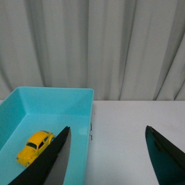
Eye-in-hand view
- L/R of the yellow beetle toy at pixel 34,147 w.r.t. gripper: Left
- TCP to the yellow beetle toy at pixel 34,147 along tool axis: 0.171 m
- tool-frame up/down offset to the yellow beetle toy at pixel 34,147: Down by 0.213 m
